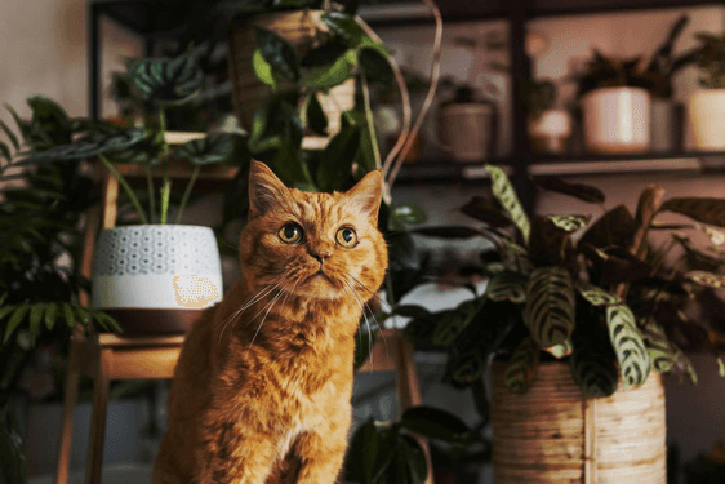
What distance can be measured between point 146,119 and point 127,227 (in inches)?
49.9

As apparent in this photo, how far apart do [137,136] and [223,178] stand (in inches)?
8.8

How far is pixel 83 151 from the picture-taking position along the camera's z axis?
1.17 metres

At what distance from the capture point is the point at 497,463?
1126mm

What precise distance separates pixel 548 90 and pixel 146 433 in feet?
5.01

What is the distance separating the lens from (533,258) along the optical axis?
1.14 meters

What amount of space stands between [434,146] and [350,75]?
1126mm

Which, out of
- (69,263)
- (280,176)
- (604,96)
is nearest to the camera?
(280,176)

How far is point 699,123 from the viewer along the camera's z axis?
2.17 m

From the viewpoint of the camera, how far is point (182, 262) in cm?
124

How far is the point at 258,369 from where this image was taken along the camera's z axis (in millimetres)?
889

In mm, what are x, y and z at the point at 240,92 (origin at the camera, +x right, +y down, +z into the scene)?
(-200, -245, 1455)

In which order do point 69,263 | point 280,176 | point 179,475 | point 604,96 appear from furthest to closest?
point 69,263 > point 604,96 > point 280,176 > point 179,475

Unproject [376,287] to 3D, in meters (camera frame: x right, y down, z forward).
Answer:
(0.01, 0.05, 0.90)

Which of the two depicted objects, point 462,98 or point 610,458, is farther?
point 462,98

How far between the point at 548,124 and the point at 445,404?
0.83 m

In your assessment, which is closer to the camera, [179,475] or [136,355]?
[179,475]

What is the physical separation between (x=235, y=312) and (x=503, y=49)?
1.85 meters

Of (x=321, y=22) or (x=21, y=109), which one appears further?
(x=21, y=109)

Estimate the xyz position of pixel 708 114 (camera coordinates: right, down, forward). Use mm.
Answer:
(854, -315, 2153)

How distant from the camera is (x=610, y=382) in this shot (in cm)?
104

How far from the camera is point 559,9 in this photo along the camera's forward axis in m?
2.46

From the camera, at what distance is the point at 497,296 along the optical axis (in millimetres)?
1065
